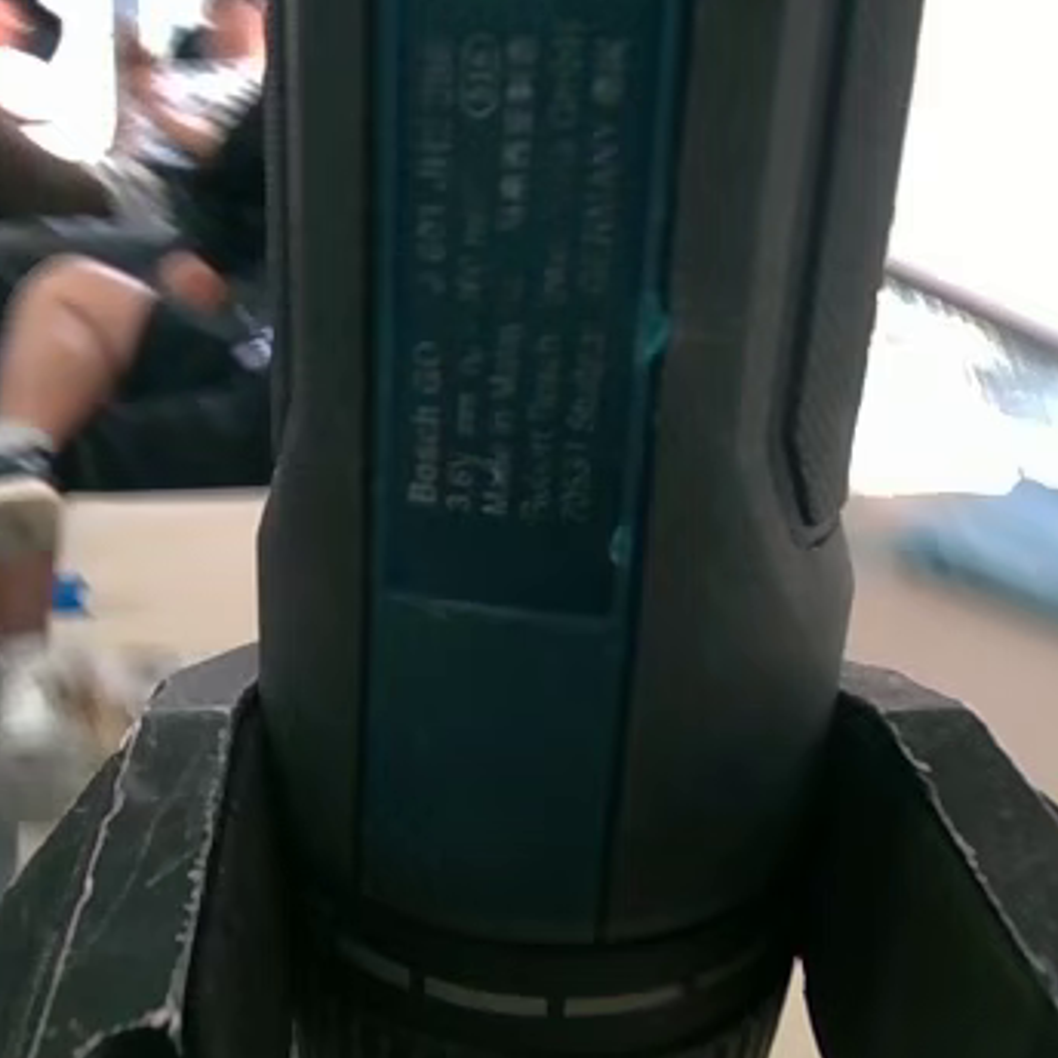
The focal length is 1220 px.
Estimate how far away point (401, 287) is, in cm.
6.1
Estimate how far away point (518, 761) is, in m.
0.068
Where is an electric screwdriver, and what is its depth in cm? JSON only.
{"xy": [592, 59], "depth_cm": 5.6}
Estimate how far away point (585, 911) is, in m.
0.072
